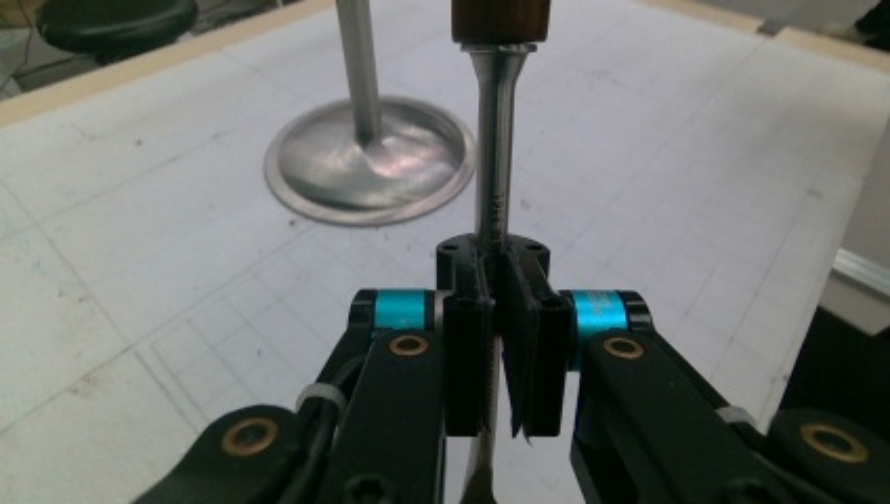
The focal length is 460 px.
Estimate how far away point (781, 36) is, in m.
0.48
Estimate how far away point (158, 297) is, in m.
0.24
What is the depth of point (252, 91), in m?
0.38
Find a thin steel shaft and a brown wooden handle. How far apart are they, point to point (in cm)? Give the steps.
Thin steel shaft: at (498, 59), depth: about 8.6 cm
Brown wooden handle: at (490, 22), depth: about 8.3 cm
Gap across the image: about 0.6 cm
Depth gap = 8.6 - 8.3 = 0.3 cm
Total distance = sqrt(gap across the image^2 + depth gap^2) = sqrt(0.6^2 + 0.3^2) = 0.7 cm
